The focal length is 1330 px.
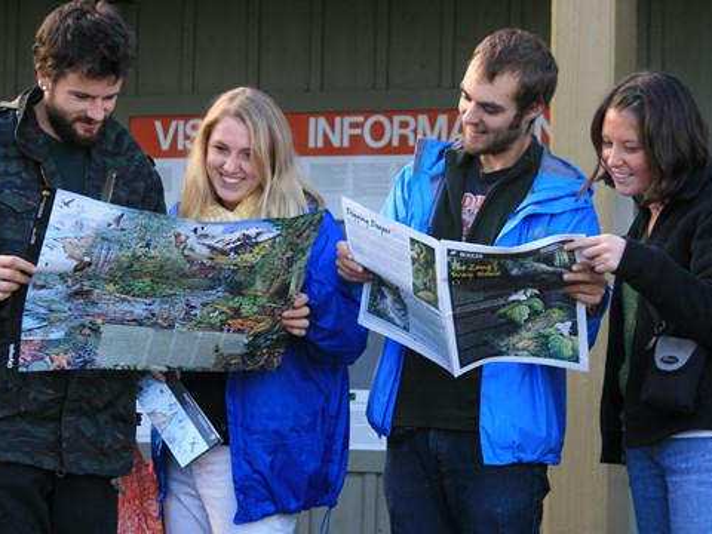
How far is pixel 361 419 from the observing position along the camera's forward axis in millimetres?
6081

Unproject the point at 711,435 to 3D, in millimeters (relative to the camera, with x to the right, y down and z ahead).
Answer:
(833, 395, 3138)

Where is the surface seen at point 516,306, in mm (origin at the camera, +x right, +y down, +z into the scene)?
(400, 98, 3307)

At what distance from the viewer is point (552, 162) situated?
141 inches

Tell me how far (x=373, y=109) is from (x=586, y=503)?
2.37 meters

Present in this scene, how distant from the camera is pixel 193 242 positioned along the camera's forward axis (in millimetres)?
3326

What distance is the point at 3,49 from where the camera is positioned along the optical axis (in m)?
6.40

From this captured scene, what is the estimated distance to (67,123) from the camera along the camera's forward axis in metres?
3.26

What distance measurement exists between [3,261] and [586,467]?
2.18 meters

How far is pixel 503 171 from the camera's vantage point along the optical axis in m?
3.56

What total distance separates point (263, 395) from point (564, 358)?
82 cm

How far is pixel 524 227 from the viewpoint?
346cm

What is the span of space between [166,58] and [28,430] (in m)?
3.45

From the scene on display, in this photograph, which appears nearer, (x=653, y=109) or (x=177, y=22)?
(x=653, y=109)

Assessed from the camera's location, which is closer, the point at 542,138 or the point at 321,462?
the point at 321,462

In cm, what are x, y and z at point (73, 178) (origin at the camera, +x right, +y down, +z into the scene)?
(-71, -22, 331)

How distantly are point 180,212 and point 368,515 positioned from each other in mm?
2619

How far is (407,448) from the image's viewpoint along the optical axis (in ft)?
11.5

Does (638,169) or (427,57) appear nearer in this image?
(638,169)

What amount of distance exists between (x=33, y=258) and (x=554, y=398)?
4.53ft

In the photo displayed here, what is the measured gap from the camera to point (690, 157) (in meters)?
3.25
